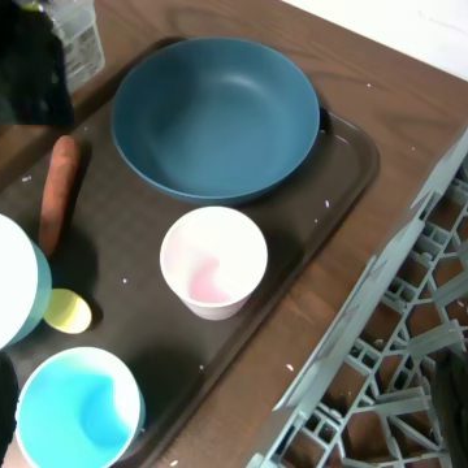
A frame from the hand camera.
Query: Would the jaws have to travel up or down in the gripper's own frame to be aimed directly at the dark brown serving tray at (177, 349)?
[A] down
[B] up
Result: [A] down
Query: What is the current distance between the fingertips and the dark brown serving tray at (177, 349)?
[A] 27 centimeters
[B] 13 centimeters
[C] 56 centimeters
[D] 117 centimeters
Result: [A] 27 centimeters
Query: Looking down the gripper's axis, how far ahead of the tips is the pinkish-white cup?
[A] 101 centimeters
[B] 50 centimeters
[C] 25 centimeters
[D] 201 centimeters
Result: [C] 25 centimeters
